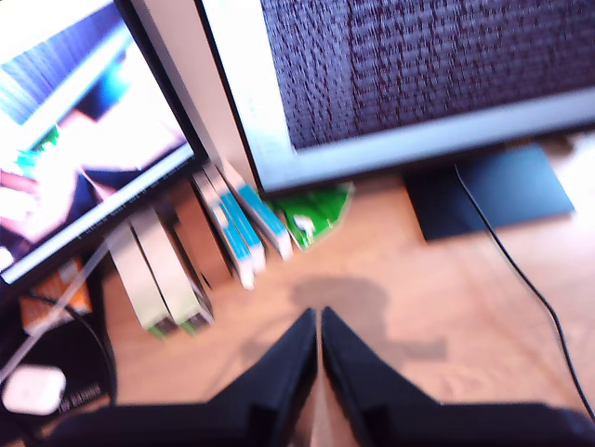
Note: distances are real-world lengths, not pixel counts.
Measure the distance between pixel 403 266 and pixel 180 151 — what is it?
0.291m

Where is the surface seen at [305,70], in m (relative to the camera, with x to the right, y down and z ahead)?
(-0.002, -0.131, 0.341)

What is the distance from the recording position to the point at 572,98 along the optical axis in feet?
1.316

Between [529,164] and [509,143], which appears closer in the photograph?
[509,143]

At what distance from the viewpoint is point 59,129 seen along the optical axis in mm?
354

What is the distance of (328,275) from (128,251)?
0.246 meters

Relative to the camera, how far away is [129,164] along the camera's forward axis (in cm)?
41.6

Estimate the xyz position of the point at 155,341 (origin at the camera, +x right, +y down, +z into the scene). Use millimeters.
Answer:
(-182, 131, 505)

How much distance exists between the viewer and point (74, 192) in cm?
39.3

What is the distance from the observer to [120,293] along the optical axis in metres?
0.544

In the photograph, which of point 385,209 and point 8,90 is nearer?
point 8,90

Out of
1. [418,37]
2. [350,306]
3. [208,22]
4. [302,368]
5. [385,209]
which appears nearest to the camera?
[302,368]

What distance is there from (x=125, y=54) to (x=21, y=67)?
0.079 metres

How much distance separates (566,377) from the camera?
429mm

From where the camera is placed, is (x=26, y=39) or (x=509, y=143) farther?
(x=509, y=143)

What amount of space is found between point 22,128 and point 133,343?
277mm

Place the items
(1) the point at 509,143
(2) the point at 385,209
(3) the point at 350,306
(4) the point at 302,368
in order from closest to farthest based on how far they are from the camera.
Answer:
(4) the point at 302,368
(1) the point at 509,143
(3) the point at 350,306
(2) the point at 385,209

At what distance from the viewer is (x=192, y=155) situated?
461 mm

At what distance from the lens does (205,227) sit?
1.695ft

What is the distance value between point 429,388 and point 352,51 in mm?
337

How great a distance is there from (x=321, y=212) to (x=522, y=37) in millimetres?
297

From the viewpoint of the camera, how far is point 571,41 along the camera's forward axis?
1.156 ft

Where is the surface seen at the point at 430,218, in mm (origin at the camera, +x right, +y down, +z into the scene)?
(157, -17, 538)
